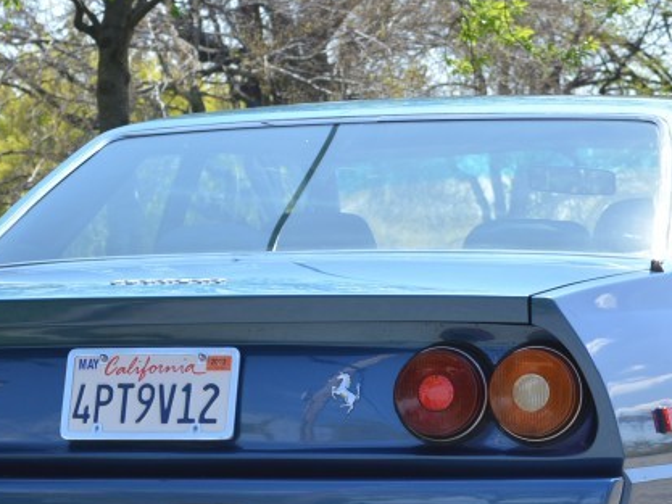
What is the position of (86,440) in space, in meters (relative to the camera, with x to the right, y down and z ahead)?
(-0.49, 0.37, 4.22)

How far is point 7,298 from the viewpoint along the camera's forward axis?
4.35 metres

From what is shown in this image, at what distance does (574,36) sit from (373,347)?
2951 centimetres

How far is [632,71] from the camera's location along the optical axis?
127 feet

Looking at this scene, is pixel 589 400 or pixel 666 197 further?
pixel 666 197

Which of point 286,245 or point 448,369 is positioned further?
point 286,245

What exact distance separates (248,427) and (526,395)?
0.54 meters

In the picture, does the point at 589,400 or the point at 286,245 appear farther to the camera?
the point at 286,245

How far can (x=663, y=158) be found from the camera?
506 centimetres

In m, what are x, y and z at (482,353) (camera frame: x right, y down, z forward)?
(0.28, 0.19, 4.05)

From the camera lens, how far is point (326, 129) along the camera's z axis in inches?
211

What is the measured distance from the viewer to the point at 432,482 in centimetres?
395

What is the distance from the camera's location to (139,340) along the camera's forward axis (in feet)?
13.8

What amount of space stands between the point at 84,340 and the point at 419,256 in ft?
2.43

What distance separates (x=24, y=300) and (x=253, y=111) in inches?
55.4

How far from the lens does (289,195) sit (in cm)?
509

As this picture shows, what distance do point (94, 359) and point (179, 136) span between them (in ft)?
4.70

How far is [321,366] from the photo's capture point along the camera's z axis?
4.11m

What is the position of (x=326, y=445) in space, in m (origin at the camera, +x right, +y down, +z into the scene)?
(-0.02, 0.36, 4.07)

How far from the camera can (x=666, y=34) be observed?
3842 centimetres

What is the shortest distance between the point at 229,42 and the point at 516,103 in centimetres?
2336
